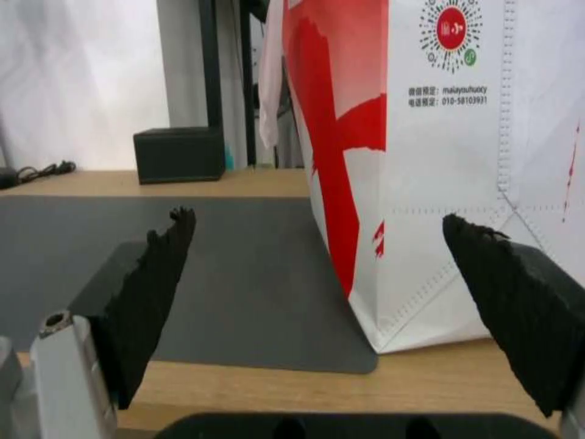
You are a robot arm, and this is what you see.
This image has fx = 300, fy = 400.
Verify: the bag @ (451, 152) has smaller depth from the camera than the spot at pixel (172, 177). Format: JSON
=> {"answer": true}
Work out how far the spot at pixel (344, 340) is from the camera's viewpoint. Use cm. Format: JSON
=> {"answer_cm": 28.1}
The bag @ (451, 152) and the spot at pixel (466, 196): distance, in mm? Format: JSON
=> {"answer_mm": 29}
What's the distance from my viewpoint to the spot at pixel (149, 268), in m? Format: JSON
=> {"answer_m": 0.090}
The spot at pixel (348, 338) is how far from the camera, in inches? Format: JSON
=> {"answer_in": 11.2}
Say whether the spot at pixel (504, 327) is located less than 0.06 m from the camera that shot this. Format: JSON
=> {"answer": false}
